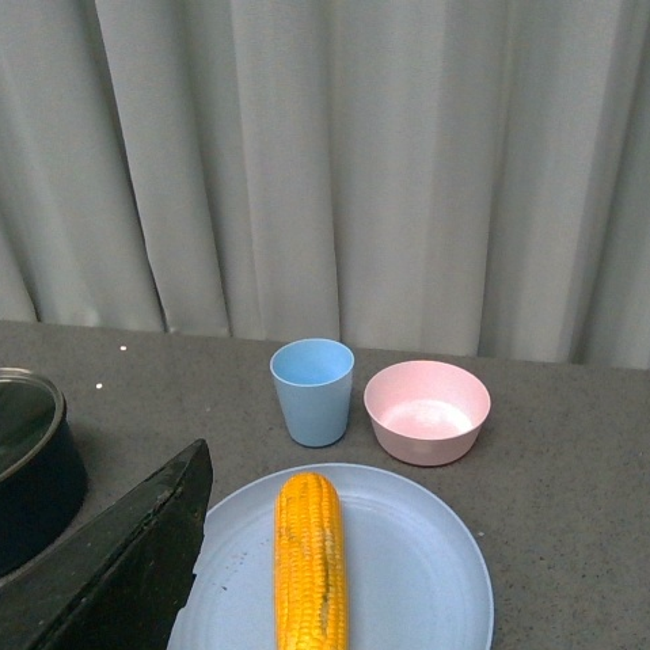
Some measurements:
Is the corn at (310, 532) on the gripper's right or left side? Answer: left
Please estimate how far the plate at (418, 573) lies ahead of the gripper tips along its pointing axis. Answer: 17.7 cm
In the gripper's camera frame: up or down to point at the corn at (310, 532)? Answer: down
